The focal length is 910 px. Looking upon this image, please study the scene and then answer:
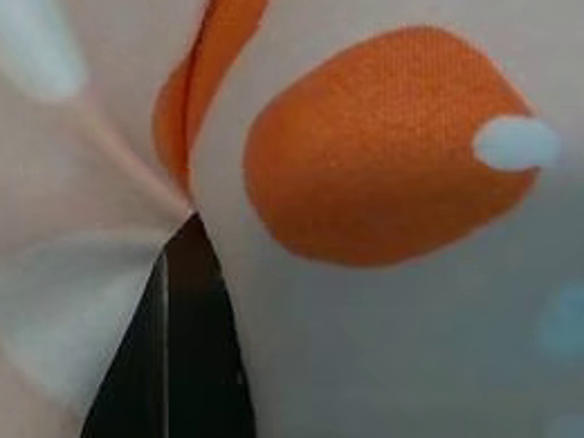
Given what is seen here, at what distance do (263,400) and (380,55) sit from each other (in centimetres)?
3.1

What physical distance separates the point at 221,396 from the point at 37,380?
0.029m

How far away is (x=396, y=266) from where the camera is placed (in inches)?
2.89

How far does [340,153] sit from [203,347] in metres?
0.020

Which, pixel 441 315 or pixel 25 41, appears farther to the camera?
pixel 25 41

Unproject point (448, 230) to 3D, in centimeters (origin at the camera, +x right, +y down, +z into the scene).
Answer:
(1.2, 0.1, 7.2)

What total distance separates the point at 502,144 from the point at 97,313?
0.047 meters

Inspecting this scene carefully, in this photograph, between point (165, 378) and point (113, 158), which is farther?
point (113, 158)

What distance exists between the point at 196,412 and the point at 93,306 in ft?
0.093

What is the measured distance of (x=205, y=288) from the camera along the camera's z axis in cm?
8.6

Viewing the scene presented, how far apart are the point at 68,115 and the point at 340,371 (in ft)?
0.158

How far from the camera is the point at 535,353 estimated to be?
74 millimetres

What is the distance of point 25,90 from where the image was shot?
10.5 cm

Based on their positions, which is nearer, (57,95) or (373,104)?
(373,104)

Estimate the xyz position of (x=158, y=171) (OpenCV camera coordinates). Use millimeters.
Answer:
(-15, -5, 103)

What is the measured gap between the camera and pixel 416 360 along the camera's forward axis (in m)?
0.076

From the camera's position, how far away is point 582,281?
0.074 m

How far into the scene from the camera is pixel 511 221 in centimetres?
7.3

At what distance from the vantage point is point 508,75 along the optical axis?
73 millimetres

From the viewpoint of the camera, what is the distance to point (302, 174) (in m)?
0.074

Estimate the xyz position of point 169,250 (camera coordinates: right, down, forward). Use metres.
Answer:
(-0.013, 0.003, 0.093)
